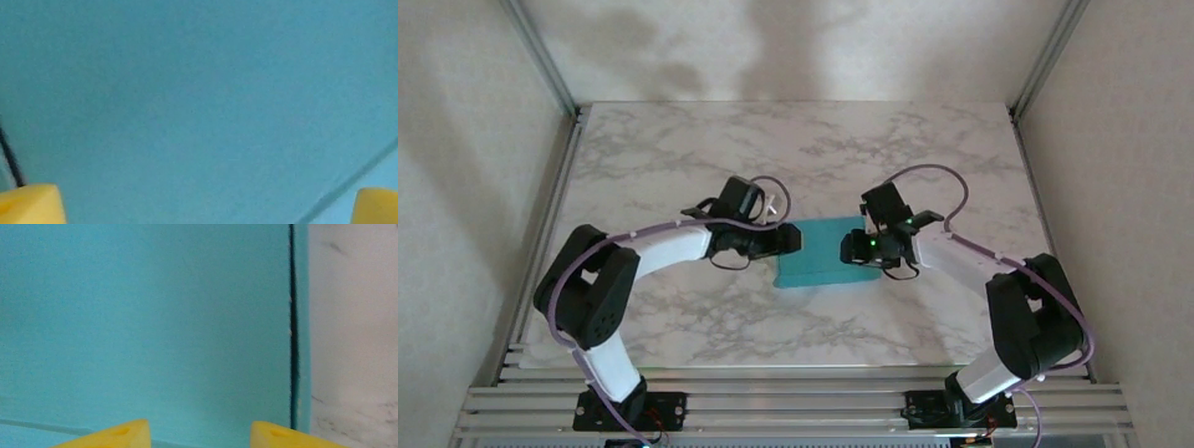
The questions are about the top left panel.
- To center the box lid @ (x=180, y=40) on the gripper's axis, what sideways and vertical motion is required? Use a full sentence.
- To aim the arm at the box lid @ (x=180, y=40), jog it 0.9 cm left and 1.0 cm up.
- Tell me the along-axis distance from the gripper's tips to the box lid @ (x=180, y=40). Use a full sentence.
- Looking down the gripper's axis, the fingertips are behind the box lid @ (x=180, y=40) by 5.5 cm.
